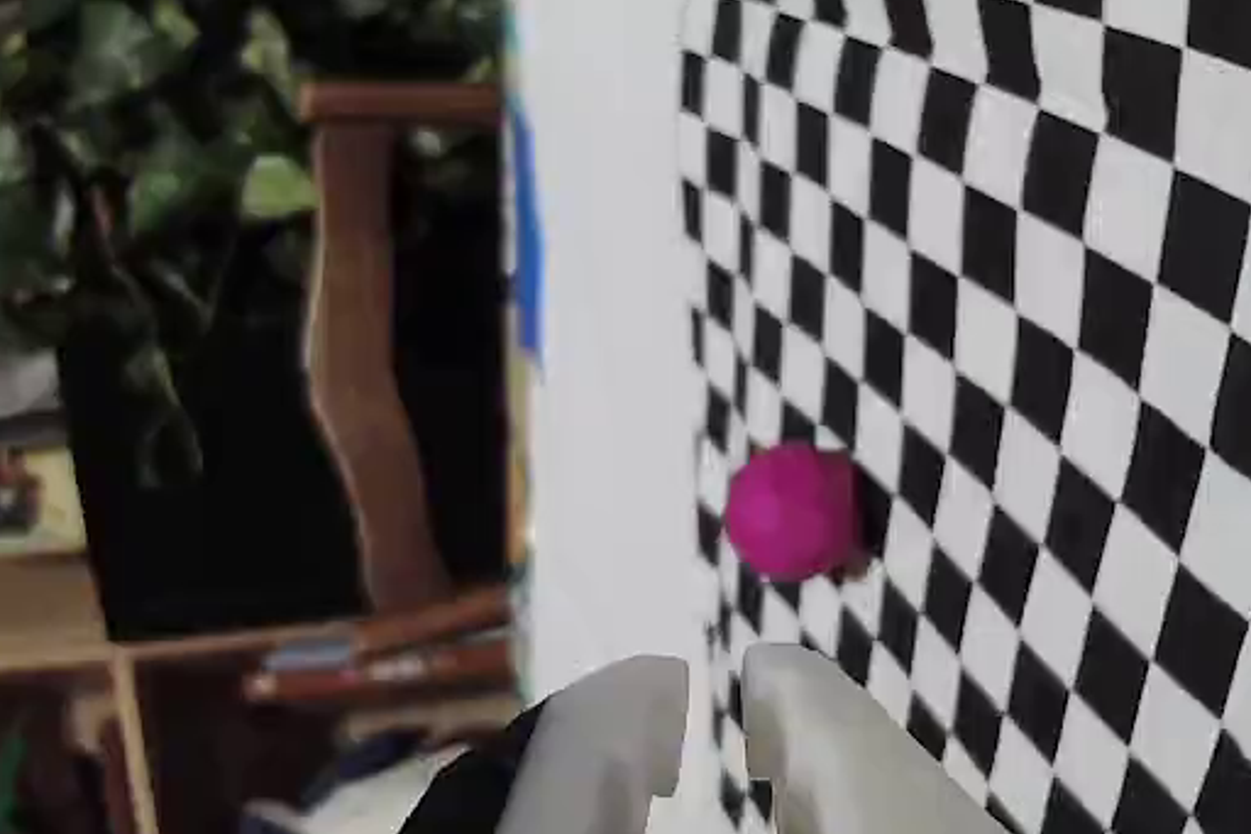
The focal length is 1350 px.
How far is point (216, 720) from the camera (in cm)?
146.1
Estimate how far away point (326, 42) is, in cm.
96.2
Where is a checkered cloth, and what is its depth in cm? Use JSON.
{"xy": [1000, 121], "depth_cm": 23.8}
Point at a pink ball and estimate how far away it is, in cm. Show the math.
Pixel: (792, 495)
Edge pixels: (791, 446), (791, 580)
Span in pixels = 580 - 446 = 134 px
True span ≈ 3.2 cm
Depth = focal length * true span / span in pixels = 1350 * 3.2 / 134 = 32.2 cm
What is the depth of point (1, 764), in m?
1.349
